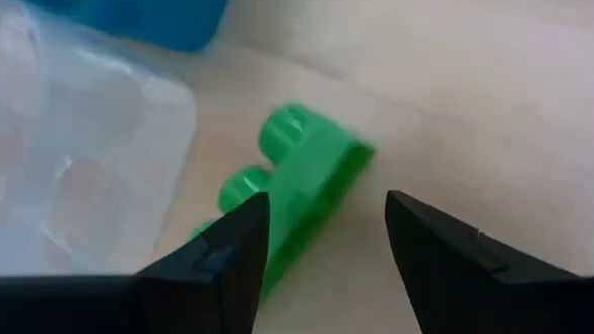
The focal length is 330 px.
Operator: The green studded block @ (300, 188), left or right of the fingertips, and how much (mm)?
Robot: Left 11 mm
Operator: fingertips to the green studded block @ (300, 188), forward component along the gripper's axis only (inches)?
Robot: 0.5 in
